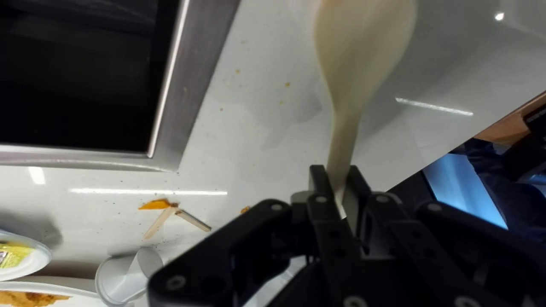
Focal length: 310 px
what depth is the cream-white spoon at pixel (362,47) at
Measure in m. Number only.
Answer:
0.129
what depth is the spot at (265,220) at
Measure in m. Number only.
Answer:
0.112
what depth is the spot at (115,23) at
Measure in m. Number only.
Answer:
0.109
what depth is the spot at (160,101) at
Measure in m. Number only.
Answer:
0.141
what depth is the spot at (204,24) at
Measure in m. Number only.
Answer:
0.111
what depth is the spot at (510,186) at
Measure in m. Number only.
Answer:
1.403
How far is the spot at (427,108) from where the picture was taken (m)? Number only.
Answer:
0.187
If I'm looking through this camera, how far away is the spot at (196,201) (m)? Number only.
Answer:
0.240
